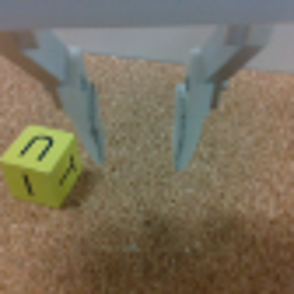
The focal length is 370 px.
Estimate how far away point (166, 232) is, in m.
0.22
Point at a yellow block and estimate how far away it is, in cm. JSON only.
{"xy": [43, 166], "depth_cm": 21.5}
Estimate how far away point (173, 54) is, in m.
0.37
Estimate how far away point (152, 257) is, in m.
0.21
